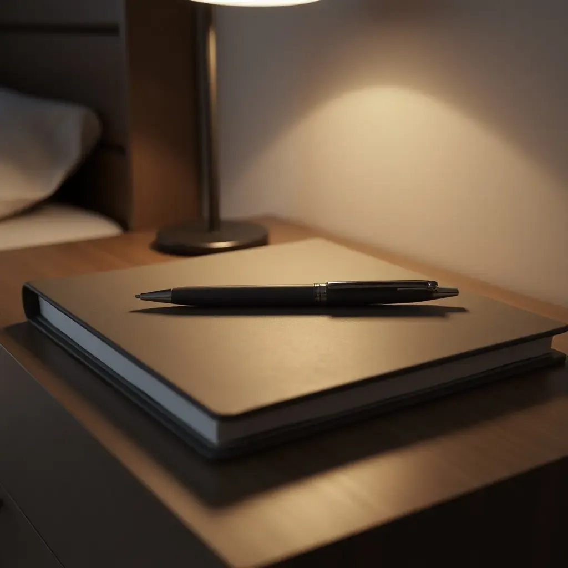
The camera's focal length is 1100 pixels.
**Question:** What's the distance from my viewpoint to the pen at (306, 293)? Measure in cm. Tell me briefly.
**Answer:** It's roughly 46.6 centimetres from the lens.

**Question:** Depth difference? the spot at pixel (287, 89) vs. the spot at pixel (543, 55). Measure in cm. Tell me briefly.
**Answer:** My estimate is 17.5 centimetres.

**Question:** Which lies at the greater depth: the pen clip or the spot at pixel (233, 259)? Tell me briefly.
**Answer:** I'd go with the spot at pixel (233, 259).

